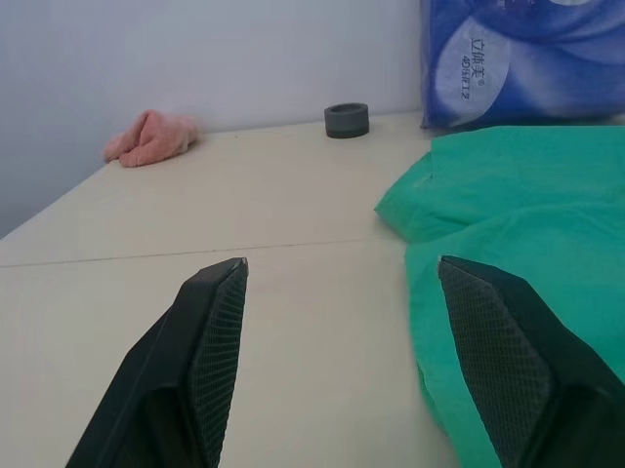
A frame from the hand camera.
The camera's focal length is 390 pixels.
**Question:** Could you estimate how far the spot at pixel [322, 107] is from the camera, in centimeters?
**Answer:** Estimated at 60.1 centimeters.

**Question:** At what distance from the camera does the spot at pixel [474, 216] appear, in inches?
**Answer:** Approximately 10.1 inches.

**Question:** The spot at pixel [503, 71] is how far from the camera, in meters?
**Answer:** It's about 0.432 meters away.

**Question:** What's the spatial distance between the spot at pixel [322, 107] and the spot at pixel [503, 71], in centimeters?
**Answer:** The distance is about 26.3 centimeters.

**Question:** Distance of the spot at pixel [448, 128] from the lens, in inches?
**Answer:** Somewhere near 19.2 inches.

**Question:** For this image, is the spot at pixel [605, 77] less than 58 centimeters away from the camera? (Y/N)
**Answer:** Y

